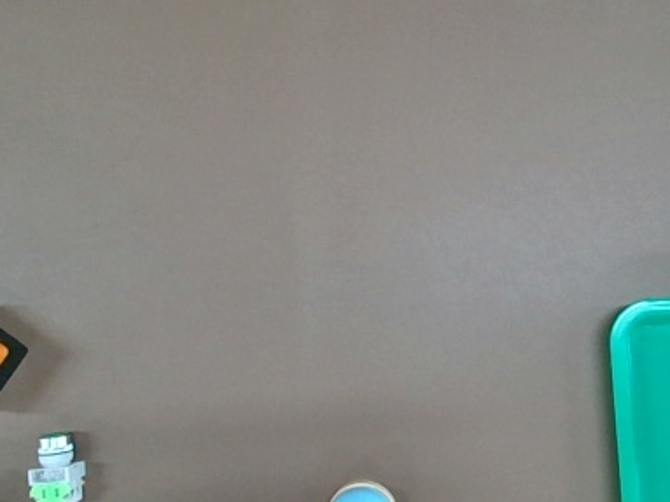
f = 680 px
Query: From the camera, how far is the surface at (259, 34)?
a) 1.487 m b) 0.442 m c) 0.662 m d) 0.993 m
Result: c
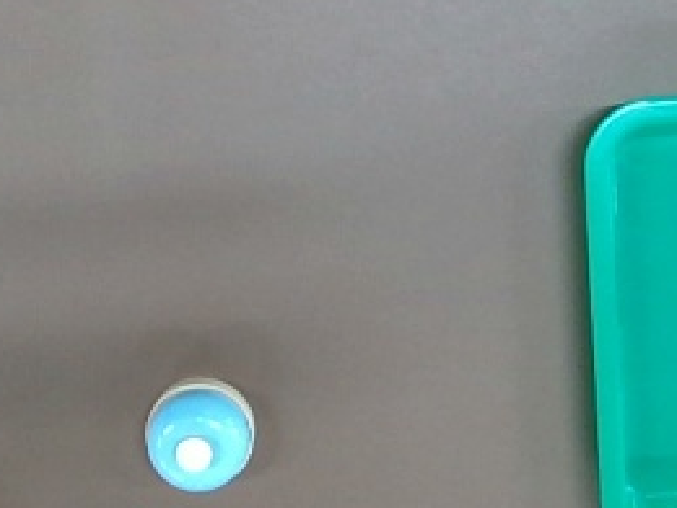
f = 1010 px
Query: From the camera, how far is the surface at (118, 27)?
a) 0.374 m b) 0.567 m
Result: b
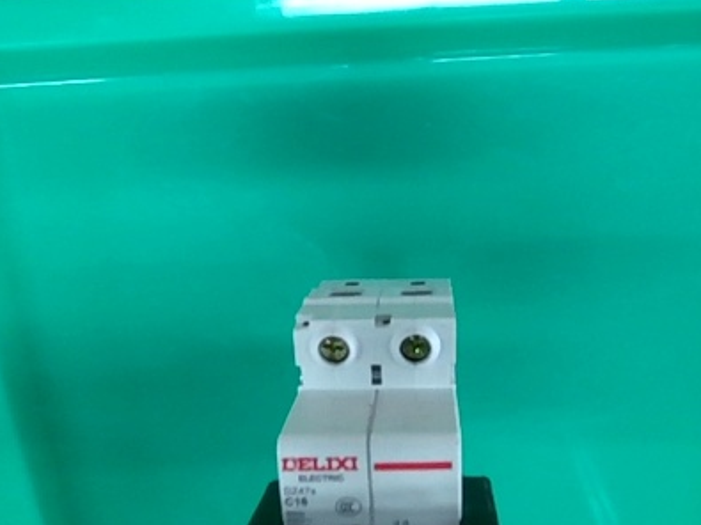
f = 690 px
Query: From the camera, how far is the surface at (687, 316)?
a) 0.231 m b) 0.137 m
Result: a
